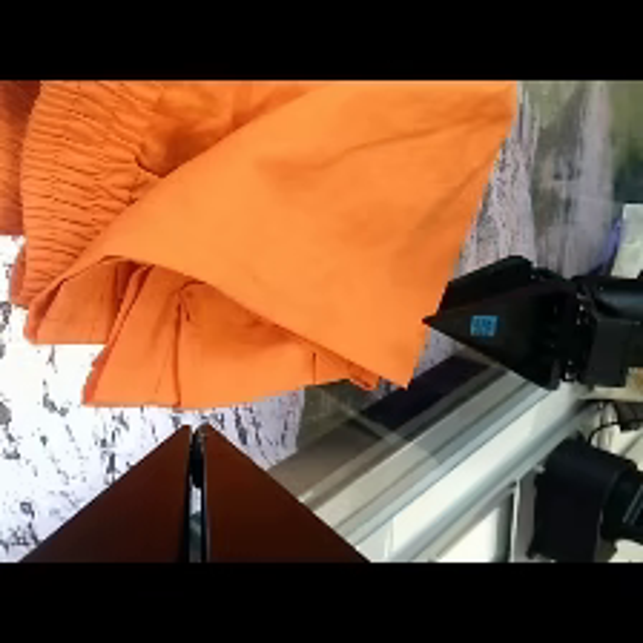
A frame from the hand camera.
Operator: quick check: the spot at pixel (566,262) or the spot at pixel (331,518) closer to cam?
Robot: The spot at pixel (331,518)
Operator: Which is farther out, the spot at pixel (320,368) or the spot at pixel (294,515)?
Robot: The spot at pixel (320,368)
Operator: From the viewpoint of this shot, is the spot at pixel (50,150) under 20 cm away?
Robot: No
